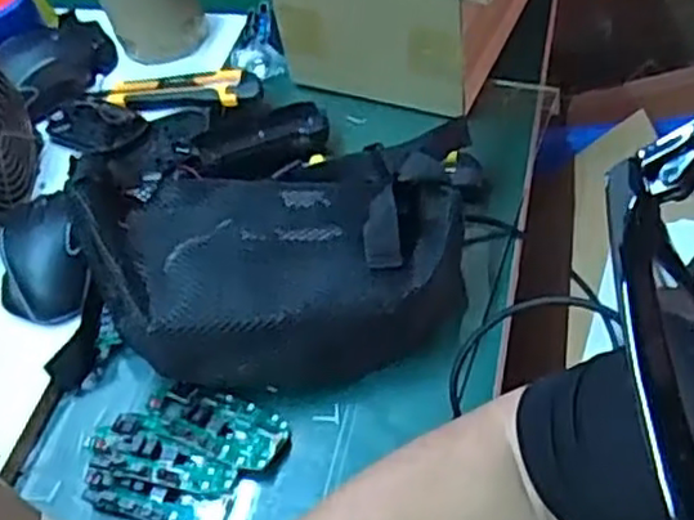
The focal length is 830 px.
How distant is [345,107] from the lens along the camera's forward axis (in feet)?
2.367

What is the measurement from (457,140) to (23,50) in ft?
1.342

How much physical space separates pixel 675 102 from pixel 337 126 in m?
0.472

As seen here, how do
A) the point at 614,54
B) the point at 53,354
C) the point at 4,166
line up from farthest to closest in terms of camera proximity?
the point at 614,54, the point at 4,166, the point at 53,354

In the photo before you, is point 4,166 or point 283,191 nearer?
point 283,191

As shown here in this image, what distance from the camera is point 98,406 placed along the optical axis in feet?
1.886

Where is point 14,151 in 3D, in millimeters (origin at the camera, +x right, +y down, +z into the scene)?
(-264, -88, 686)

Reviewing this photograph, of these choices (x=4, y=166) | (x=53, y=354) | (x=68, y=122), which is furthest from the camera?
(x=68, y=122)

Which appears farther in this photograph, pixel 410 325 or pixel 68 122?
pixel 68 122

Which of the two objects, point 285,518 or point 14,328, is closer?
point 285,518

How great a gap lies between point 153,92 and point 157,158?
0.080m

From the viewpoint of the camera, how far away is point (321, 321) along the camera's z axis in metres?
0.522

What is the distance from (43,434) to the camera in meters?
0.571

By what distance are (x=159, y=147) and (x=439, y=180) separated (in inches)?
10.20

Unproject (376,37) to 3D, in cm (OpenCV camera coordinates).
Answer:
(2.5, -17.9, 66.2)

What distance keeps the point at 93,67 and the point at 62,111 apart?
0.188ft

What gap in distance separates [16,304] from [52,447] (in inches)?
4.42

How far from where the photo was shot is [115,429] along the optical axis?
547 millimetres

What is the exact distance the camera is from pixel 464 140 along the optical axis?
609 millimetres

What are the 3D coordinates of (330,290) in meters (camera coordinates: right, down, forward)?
(-0.010, 0.019, 0.531)

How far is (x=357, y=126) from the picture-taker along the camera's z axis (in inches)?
27.66

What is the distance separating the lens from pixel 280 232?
0.567 m

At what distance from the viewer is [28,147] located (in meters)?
0.703
